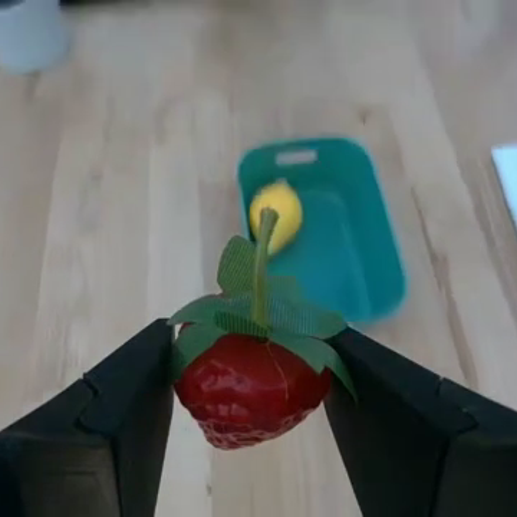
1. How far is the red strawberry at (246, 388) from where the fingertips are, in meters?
~0.029 meters
